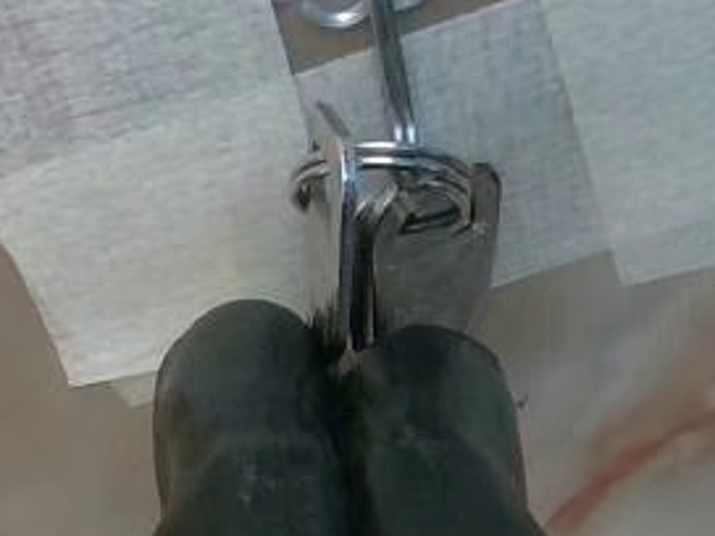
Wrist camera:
Of the spot at pixel (237,161) and the spot at pixel (576,511), the shallower in depth is the spot at pixel (237,161).
Comparing the spot at pixel (264,342) and the spot at pixel (574,426), the more distant object is the spot at pixel (574,426).
The camera's distance to the keys at (424,227) comes out to 0.110 metres.
